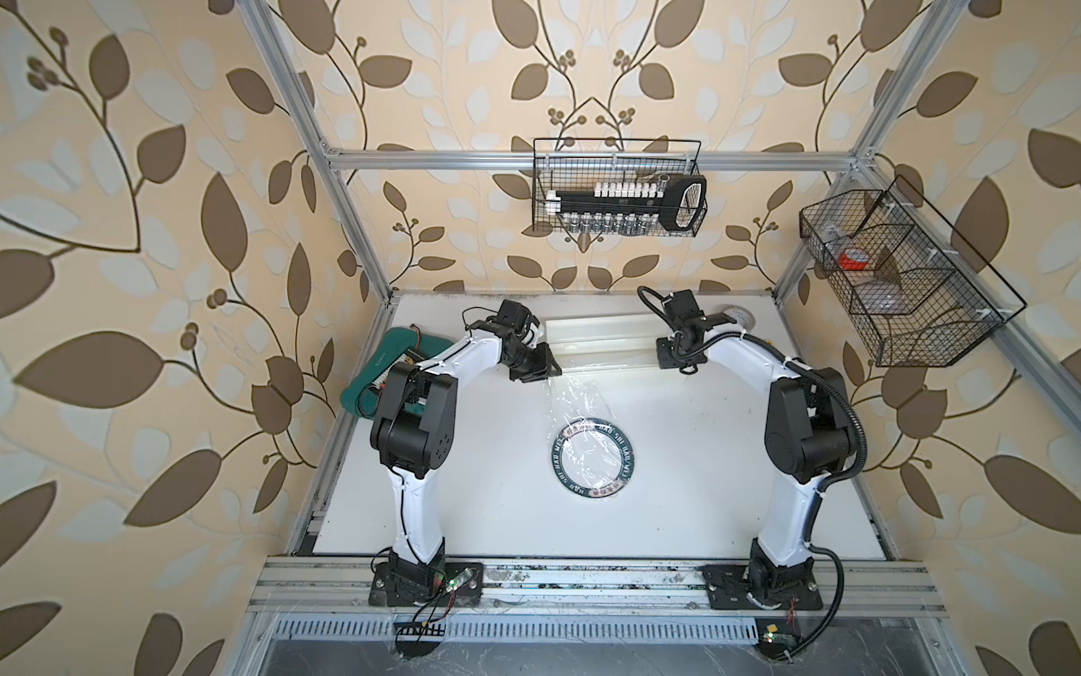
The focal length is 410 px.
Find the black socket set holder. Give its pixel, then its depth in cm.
(676, 203), 85.5 cm
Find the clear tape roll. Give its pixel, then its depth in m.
(742, 317), 1.138 m
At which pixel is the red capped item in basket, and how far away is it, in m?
(850, 258), 0.822 m
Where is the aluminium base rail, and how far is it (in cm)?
(282, 585), 77.0 cm
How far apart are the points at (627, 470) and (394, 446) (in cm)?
52.0
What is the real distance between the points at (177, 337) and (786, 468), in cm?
87.1
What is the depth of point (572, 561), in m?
0.789
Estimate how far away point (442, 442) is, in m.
0.551
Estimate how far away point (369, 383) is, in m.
0.962
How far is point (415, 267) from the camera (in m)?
1.194
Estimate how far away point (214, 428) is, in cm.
66.0
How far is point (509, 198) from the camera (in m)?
1.023
